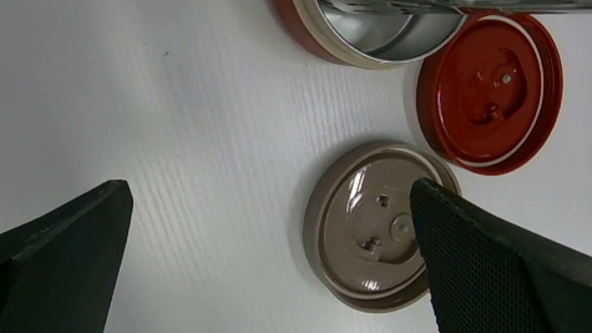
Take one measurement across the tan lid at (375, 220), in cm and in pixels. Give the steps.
True size ≈ 11.2 cm
Edge pixels: (349, 304), (399, 145)
Apparent size = √((399 - 349)² + (304 - 145)²) = 167 px
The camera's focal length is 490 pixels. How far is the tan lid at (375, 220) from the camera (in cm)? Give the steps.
Distance from the camera = focal length · true size / apparent size = 490 · 11.2 / 167 = 32.9 cm
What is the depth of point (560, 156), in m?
0.388
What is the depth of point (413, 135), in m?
0.336
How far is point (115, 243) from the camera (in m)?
0.136
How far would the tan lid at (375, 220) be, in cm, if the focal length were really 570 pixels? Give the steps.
Distance from the camera = focal length · true size / apparent size = 570 · 11.2 / 167 = 38.2 cm
